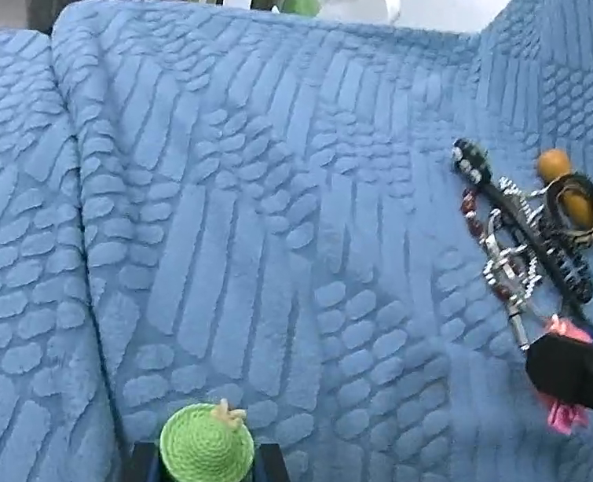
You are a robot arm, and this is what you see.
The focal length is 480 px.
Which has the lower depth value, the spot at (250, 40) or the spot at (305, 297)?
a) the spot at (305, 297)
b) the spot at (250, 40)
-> a) the spot at (305, 297)
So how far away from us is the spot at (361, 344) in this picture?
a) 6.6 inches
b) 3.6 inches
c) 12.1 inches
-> a) 6.6 inches
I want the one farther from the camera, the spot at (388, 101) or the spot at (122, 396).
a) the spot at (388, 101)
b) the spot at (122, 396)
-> a) the spot at (388, 101)
